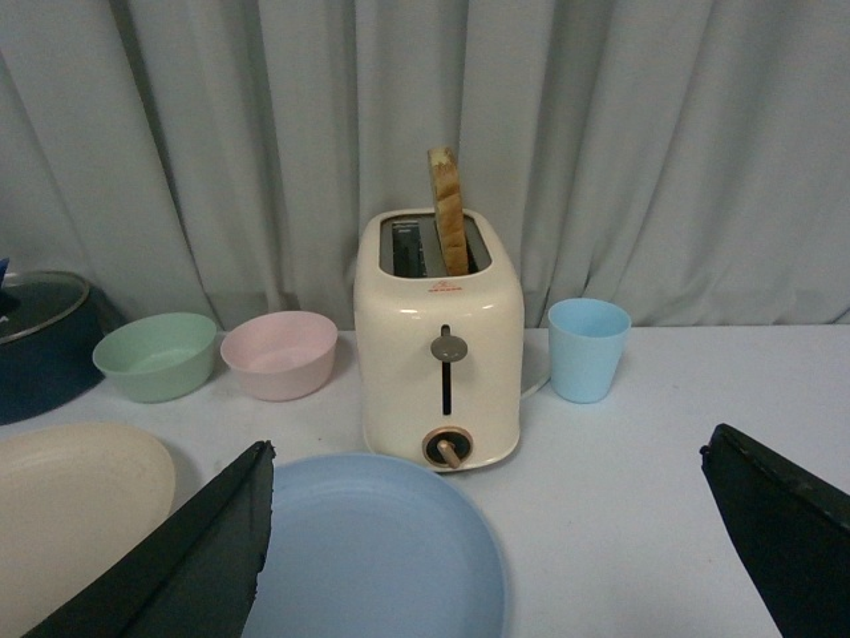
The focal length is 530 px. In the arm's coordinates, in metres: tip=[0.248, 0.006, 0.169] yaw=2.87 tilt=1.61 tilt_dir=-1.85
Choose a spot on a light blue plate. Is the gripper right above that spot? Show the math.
Light blue plate: pixel (372, 553)
Spot straight below the gripper: below the image
Offset right in the image ≈ -0.052 m
Offset up in the image ≈ 0.176 m
Image right, in the arm's axes = (cos(yaw), sin(yaw)) = (cos(2.87), sin(2.87)) = (-0.963, 0.268)
Image up, in the arm's axes = (-sin(yaw), cos(yaw)) = (-0.268, -0.963)
Move = offset right × image right + offset up × image up = -0.052 × (-0.963, 0.268) + 0.176 × (-0.268, -0.963) = (0.003, -0.183) m
New position = tip + move = (0.248, 0.006) + (0.003, -0.183) = (0.251, -0.177) m
Distance to move = √(0.003² + (-0.183)²) = 0.183 m
Lined up (within 0.02 m)? 0.183 ≥ 0.02, so no
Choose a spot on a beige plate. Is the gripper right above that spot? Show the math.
Beige plate: pixel (67, 512)
Spot straight below the gripper: below the image
Offset right in the image ≈ -0.294 m
Offset up in the image ≈ 0.215 m
Image right, in the arm's axes = (cos(yaw), sin(yaw)) = (cos(2.87), sin(2.87)) = (-0.963, 0.268)
Image up, in the arm's axes = (-sin(yaw), cos(yaw)) = (-0.268, -0.963)
Move = offset right × image right + offset up × image up = -0.294 × (-0.963, 0.268) + 0.215 × (-0.268, -0.963) = (0.226, -0.286) m
New position = tip + move = (0.248, 0.006) + (0.226, -0.286) = (0.474, -0.280) m
Distance to move = √(0.226² + (-0.286)²) = 0.365 m
Lined up (within 0.02 m)? 0.365 ≥ 0.02, so no
